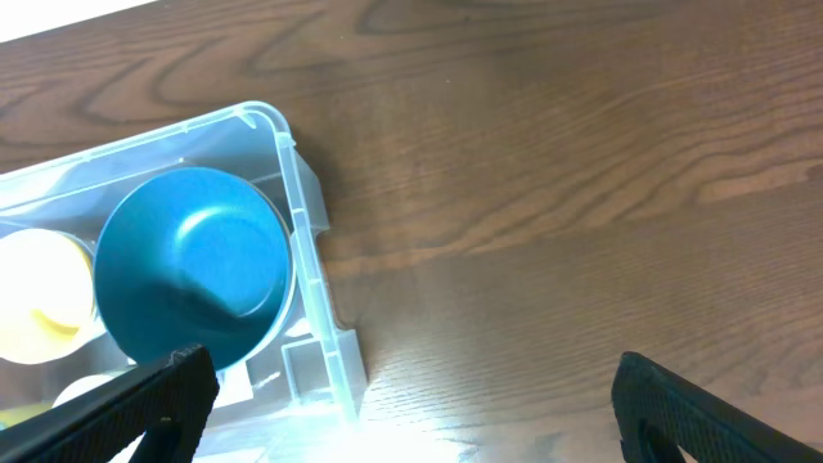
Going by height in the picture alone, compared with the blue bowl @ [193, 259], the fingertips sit lower.
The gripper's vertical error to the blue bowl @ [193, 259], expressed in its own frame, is 118 millimetres down.
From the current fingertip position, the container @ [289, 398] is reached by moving 119 millimetres to the left, 252 millimetres down and 234 millimetres forward.
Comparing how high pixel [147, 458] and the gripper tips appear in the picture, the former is lower.
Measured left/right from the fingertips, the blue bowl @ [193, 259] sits 206 millimetres to the left.
